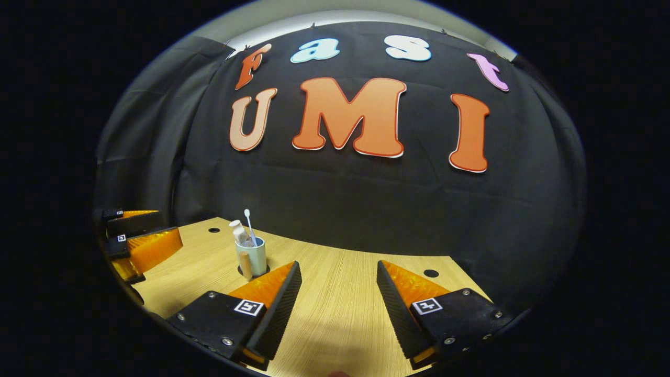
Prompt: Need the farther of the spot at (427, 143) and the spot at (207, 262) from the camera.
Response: That would be the spot at (427, 143).

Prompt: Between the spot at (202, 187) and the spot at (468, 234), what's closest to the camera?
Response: That would be the spot at (468, 234).

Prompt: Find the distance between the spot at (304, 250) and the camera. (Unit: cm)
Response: 54.5 cm.

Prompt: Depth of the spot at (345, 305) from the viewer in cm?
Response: Looks like 28.7 cm.

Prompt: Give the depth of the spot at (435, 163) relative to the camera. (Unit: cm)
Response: Estimated at 44.1 cm.

